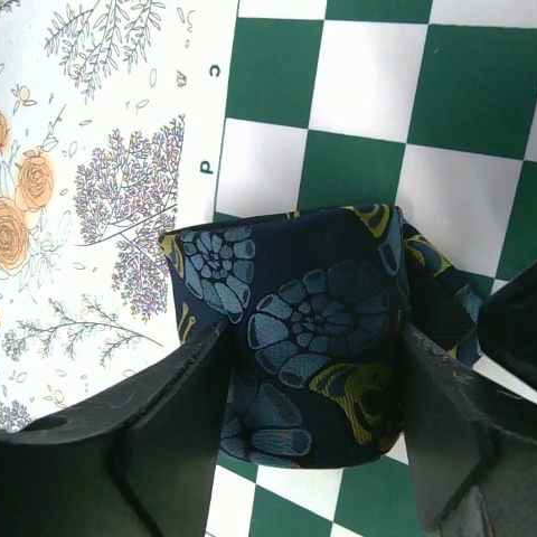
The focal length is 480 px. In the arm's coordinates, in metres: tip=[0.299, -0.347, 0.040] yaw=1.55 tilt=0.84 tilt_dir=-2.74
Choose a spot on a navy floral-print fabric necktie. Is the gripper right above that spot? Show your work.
Navy floral-print fabric necktie: pixel (319, 276)
Where the gripper would land: (313, 334)
Gap right in the picture ≈ 0.013 m
Gap up in the picture ≈ 0.022 m
Picture right, in the arm's axes = (cos(yaw), sin(yaw)) = (cos(1.55), sin(1.55)) = (0.021, 1.000)
Picture up, in the arm's axes = (-sin(yaw), cos(yaw)) = (-1.000, 0.021)
Move = gap right × picture right + gap up × picture up = 0.013 × (0.021, 1.000) + 0.022 × (-1.000, 0.021) = (-0.022, 0.013) m
Target = tip + move = (0.299, -0.347) + (-0.022, 0.013) = (0.277, -0.334) m
Distance to move = √((-0.022)² + 0.013²) = 0.026 m
Lined up (within 0.02 m)? 0.026 ≥ 0.02, so no
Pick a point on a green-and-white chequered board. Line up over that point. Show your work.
Green-and-white chequered board: pixel (487, 112)
Where the gripper would land: (313, 334)
Gap right in the picture ≈ 0.046 m
Gap up in the picture ≈ 0.069 m
Picture right, in the arm's axes = (cos(yaw), sin(yaw)) = (cos(1.55), sin(1.55)) = (0.021, 1.000)
Picture up, in the arm's axes = (-sin(yaw), cos(yaw)) = (-1.000, 0.021)
Move = gap right × picture right + gap up × picture up = 0.046 × (0.021, 1.000) + 0.069 × (-1.000, 0.021) = (-0.068, 0.047) m
Target = tip + move = (0.299, -0.347) + (-0.068, 0.047) = (0.231, -0.300) m
Distance to move = √((-0.068)² + 0.047²) = 0.083 m
Lined up before the move (within 0.02 m)? 0.083 ≥ 0.02, so no
